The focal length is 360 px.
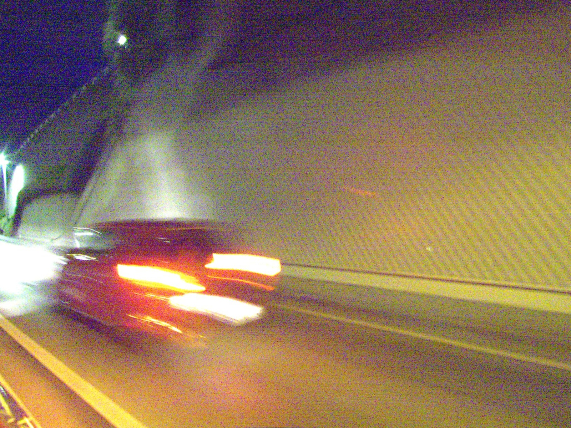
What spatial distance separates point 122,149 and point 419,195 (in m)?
10.2

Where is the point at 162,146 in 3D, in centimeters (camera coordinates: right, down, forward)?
(-361, -195, 1037)

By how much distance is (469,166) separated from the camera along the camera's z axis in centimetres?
513

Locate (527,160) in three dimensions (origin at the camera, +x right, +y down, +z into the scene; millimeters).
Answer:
(3130, -673, 4682)

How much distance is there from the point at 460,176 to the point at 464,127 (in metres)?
0.69

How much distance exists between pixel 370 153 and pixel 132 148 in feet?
28.6

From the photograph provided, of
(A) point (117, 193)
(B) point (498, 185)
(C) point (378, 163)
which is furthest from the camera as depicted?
(A) point (117, 193)

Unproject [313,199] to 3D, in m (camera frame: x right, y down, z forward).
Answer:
(0.53, -0.26, 6.89)

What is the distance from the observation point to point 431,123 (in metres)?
5.50

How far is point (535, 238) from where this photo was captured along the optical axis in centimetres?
466

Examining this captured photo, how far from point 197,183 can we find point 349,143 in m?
4.53

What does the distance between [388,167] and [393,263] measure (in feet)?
5.02

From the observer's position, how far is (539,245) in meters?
4.62

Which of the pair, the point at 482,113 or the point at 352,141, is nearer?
the point at 482,113

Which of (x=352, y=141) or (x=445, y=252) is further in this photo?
(x=352, y=141)

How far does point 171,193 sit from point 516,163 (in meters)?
8.28

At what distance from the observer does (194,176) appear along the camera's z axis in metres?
9.37

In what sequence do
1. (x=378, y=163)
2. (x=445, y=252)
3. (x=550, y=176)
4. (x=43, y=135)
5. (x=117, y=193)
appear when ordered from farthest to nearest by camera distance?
(x=43, y=135)
(x=117, y=193)
(x=378, y=163)
(x=445, y=252)
(x=550, y=176)

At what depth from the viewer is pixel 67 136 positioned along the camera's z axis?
757 inches

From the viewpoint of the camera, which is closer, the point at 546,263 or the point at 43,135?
the point at 546,263

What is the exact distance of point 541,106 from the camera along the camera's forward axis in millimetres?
4588

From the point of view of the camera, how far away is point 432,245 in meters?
5.47

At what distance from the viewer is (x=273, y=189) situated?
7.56 metres
